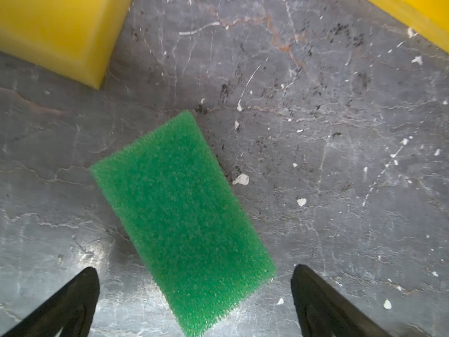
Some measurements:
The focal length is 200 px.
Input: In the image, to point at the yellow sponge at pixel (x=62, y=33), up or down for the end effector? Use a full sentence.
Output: Pointing the TCP at the yellow sponge at pixel (x=62, y=33) means moving it in the image up.
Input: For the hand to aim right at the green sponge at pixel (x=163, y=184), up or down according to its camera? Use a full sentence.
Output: Per the wrist feed, pointing the jaws at the green sponge at pixel (x=163, y=184) needs a move up.
